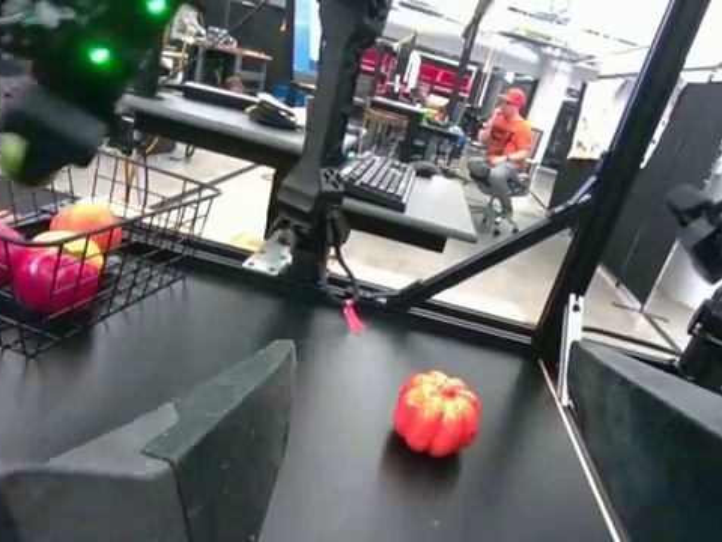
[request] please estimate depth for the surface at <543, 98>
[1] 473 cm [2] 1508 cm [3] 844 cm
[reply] 1
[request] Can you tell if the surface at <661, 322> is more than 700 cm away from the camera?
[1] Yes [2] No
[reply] 2
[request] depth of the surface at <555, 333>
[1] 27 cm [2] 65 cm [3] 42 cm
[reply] 2
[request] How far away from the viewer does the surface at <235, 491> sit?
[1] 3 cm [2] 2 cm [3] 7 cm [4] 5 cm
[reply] 3
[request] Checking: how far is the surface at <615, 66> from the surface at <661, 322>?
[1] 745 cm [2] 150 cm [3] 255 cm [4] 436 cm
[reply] 3
